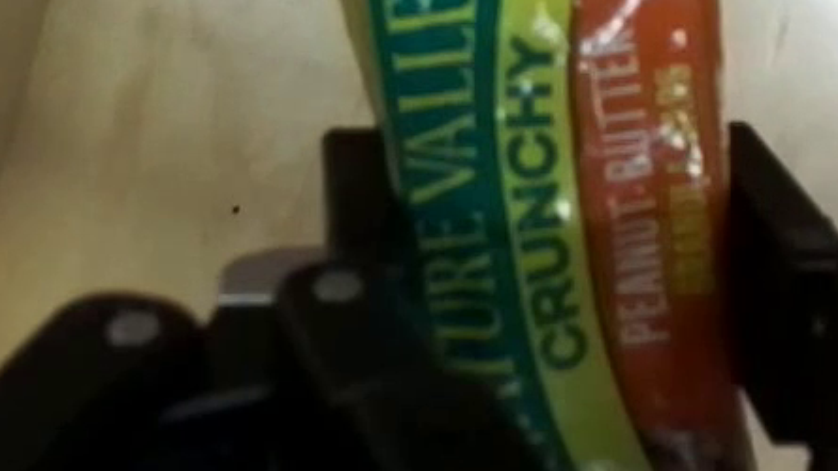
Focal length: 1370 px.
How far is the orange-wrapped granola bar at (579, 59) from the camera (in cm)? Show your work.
Physical size ~ 3.9 cm
Opposite edges: (363, 75), (720, 49)
Size in the image = sqrt((720 - 363)**2 + (75 - 49)**2) = 358 px
Depth = focal length * physical size / size in the image = 1370 * 3.9 / 358 = 14.9 cm
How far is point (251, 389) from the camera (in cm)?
12.1
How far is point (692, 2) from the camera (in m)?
0.146
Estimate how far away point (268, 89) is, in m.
0.313
